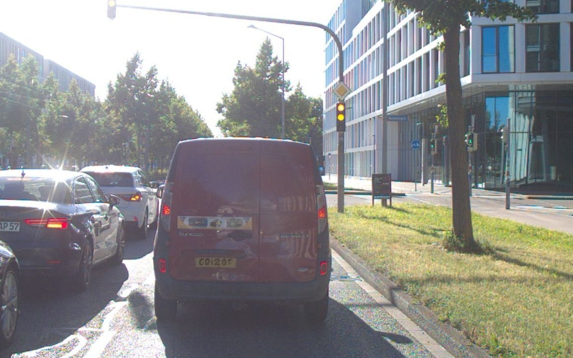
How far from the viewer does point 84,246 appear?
9.16m

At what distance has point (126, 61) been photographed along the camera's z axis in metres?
68.6

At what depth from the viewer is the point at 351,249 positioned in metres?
13.9

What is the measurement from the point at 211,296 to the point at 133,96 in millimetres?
62311

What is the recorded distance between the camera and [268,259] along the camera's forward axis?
7448mm

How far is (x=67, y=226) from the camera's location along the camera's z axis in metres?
8.96

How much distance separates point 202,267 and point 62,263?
228cm

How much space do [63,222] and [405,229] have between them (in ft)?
33.2

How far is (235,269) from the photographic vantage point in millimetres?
7485

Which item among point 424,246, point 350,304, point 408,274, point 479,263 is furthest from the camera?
point 424,246

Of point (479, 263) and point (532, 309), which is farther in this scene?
point (479, 263)

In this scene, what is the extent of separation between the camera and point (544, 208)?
31320mm

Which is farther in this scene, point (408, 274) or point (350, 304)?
point (408, 274)

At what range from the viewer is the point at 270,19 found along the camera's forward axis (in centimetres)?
2344

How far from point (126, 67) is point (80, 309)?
203ft

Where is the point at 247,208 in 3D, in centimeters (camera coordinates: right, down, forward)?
(-37, 26, 744)

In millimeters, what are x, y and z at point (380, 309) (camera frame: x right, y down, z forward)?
(1048, 1387, 8886)

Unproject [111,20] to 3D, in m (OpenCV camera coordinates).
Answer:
(-5.11, -4.43, 22.88)

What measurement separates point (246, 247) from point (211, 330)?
826 mm

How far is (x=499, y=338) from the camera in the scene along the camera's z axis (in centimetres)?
656

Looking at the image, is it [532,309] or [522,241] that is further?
[522,241]

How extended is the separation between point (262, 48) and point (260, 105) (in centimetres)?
520

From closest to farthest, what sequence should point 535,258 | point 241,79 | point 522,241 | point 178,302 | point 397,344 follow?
point 397,344, point 178,302, point 535,258, point 522,241, point 241,79
